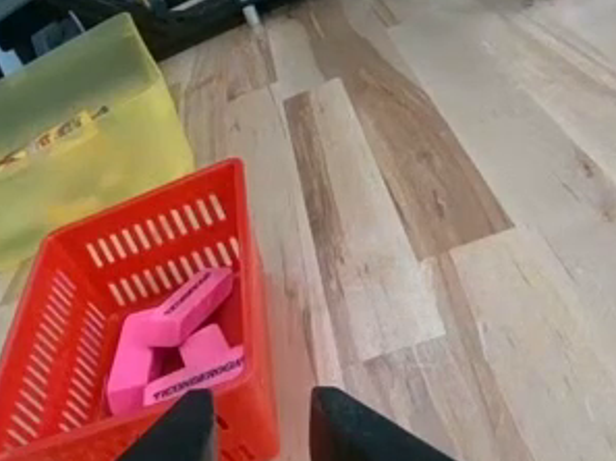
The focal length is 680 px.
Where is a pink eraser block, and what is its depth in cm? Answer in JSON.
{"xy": [181, 314], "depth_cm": 31.5}
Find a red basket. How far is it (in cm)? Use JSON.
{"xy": [121, 256], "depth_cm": 35.6}
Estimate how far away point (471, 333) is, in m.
0.26
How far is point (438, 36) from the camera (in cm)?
47.4
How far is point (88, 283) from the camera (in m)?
0.36
